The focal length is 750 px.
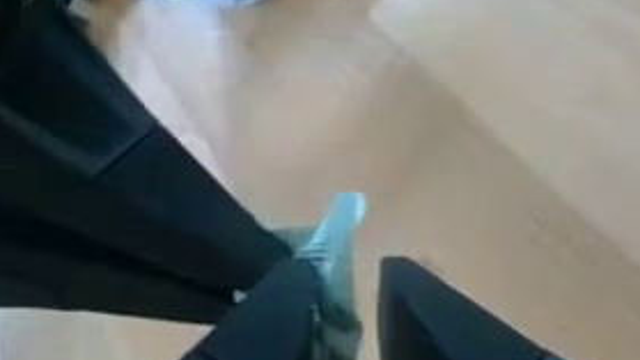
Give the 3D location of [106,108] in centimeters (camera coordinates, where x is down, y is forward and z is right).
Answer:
(-1.3, 13.6, -4.0)

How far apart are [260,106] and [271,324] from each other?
26.1cm

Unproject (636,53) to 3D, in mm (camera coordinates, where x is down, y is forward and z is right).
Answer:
(-39, 237, 97)

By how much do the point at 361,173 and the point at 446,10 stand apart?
0.070 m

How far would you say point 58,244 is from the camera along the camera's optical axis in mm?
128

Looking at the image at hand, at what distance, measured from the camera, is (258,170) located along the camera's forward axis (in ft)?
1.078

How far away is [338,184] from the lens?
0.297m

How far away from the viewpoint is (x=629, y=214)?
224 mm

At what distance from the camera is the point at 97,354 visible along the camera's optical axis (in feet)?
1.198

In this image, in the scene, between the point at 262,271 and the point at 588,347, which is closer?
the point at 262,271

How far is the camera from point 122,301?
130 millimetres

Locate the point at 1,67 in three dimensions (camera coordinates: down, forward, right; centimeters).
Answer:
(-2.1, 13.4, -6.0)

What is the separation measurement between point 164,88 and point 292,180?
0.118m

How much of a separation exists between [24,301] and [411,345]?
7.7 centimetres

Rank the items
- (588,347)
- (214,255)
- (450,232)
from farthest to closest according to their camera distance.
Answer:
(450,232) > (588,347) > (214,255)

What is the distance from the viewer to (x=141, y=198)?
0.122 meters

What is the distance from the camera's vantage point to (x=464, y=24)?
11.03 inches

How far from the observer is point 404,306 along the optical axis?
0.093 meters

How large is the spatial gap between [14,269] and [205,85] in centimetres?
24.9

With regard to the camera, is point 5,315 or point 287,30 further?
point 5,315

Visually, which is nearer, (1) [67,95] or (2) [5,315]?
(1) [67,95]

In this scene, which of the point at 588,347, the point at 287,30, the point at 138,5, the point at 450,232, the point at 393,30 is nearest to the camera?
the point at 588,347

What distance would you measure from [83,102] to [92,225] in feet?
0.086
